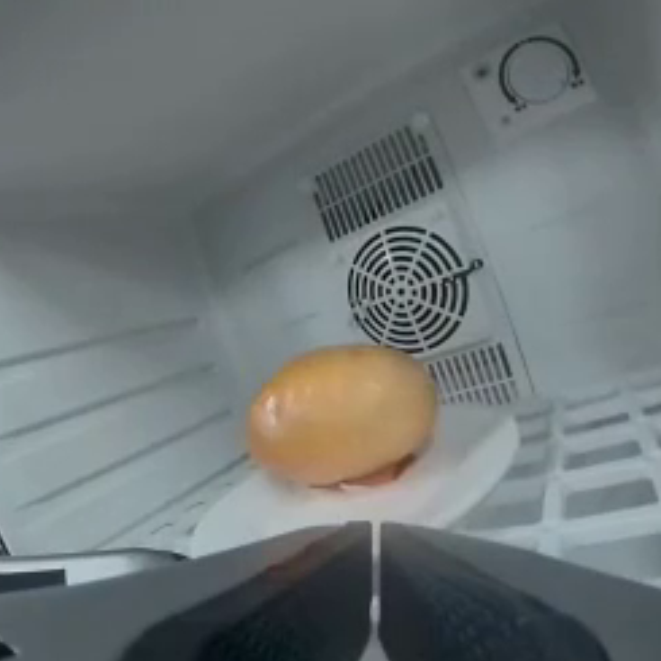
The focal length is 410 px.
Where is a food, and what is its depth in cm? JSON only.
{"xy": [352, 416], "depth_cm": 15.7}
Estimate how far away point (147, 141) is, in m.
0.211
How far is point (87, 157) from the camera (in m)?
0.199
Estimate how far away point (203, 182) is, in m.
0.286
